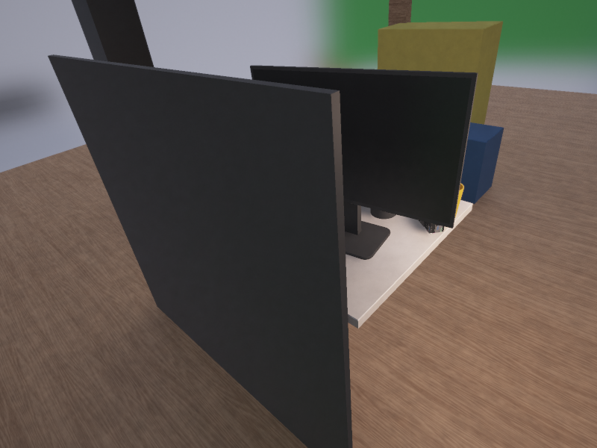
- Camera distance of the monitor at pixel <394, 142>, in centimeters? Just the number.
= 90.8
- please estimate depth for the point at <334, 303>
(in centimeters) Just the number.
= 78.4
- what depth is the point at <53, 272> at
(in centimeters) Just the number.
= 242.9
- Looking at this photo, what's the depth of the point at <449, 206>, in centimeters? Just the number.
= 90.9
- Which lies at a shorter distance from the camera: the point at <171, 111> or the point at <484, 30>?
= point at <171, 111>
- camera to the point at <426, 151> distance pls
(in centimeters) Just the number.
= 87.2
- Give the depth of the point at <369, 174> relative to the camera. (in centimeters) Just the number.
= 99.7
- Between the point at <53, 272> and the monitor at pixel <394, 142>, what's the distance, in centimeters? Just the number.
= 244.8
